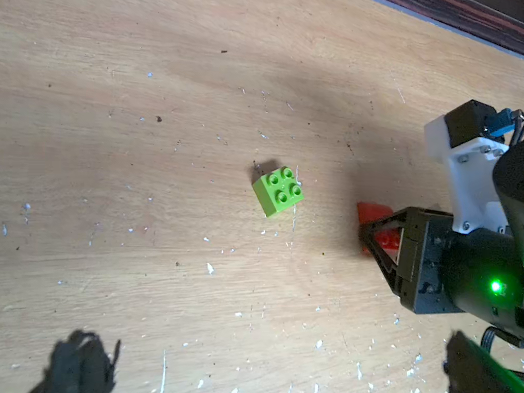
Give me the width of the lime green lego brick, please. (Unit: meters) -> ~0.037 metres
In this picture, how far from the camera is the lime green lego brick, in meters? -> ~0.300 metres
